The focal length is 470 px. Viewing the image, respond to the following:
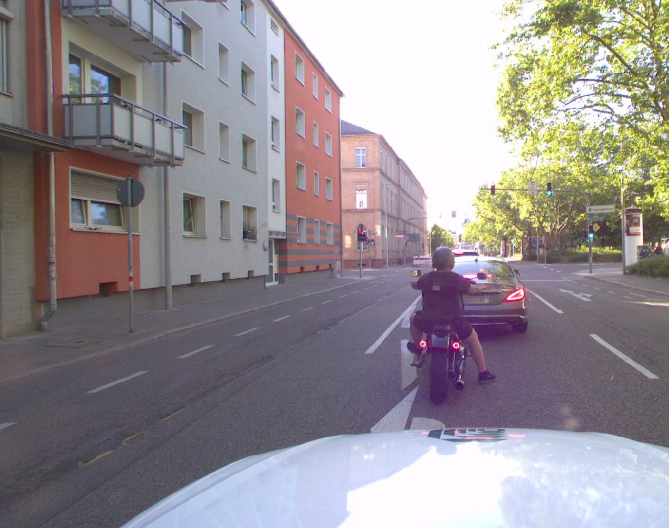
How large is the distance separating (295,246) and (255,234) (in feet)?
14.2

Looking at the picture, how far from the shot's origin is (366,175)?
49316 mm

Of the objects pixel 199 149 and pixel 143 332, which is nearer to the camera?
pixel 143 332

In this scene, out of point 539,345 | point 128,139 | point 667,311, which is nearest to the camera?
point 539,345

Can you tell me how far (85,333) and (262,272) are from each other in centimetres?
1009

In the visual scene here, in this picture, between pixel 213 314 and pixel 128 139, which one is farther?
pixel 213 314

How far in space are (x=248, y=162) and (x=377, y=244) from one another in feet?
96.8

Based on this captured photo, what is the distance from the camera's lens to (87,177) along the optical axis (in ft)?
42.3

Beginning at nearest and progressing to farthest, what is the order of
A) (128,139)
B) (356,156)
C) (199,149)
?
(128,139), (199,149), (356,156)

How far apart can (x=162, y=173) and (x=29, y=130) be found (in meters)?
3.88

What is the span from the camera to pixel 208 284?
17558mm

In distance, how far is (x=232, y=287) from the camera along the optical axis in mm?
18989

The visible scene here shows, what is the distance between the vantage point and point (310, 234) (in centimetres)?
2684

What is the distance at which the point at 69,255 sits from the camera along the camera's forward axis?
1199 centimetres

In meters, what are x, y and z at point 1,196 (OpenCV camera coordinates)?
(-5.96, -1.28, 10.85)

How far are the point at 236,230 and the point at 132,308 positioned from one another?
224 inches

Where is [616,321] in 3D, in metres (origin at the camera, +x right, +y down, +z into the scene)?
(5.91, 1.23, 8.89)

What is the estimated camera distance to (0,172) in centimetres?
1082

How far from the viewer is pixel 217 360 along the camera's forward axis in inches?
315

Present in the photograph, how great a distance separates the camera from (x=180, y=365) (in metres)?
7.85

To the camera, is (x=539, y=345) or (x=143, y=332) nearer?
(x=539, y=345)

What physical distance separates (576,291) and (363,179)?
3514cm

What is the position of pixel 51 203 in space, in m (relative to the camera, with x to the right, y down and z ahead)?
(-5.43, -1.23, 11.40)
